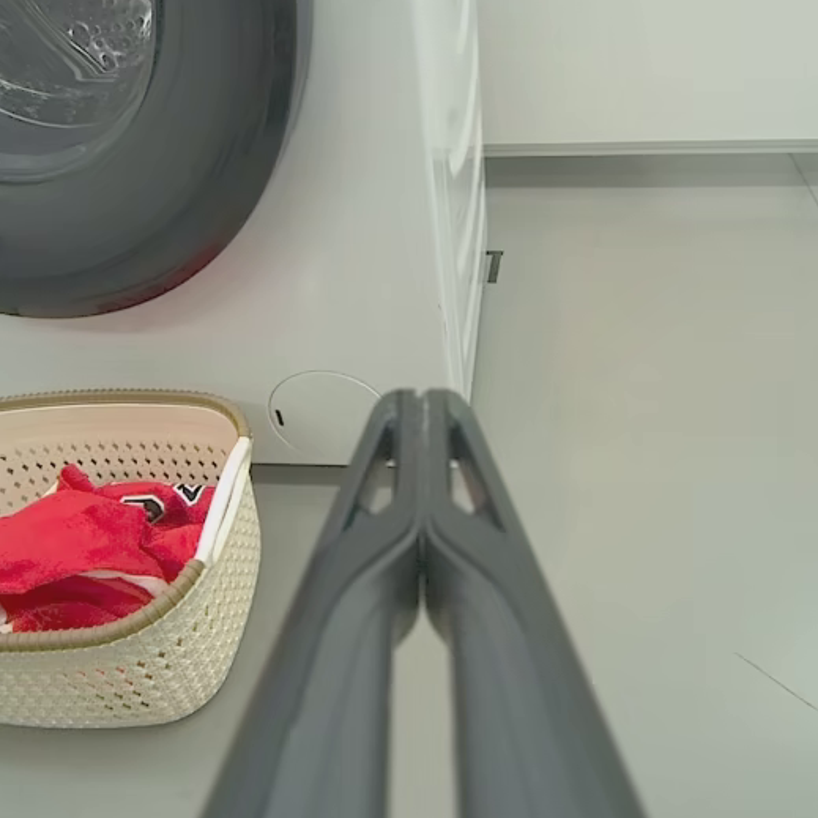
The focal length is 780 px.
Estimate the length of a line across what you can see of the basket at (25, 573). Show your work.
Real size ≈ 24.9 cm
Opposite edges: (25, 397), (25, 725)
Size in pixels = 725 − 397 = 328 px
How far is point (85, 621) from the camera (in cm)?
50.8
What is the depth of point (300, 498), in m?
0.698
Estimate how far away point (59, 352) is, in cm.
64.9
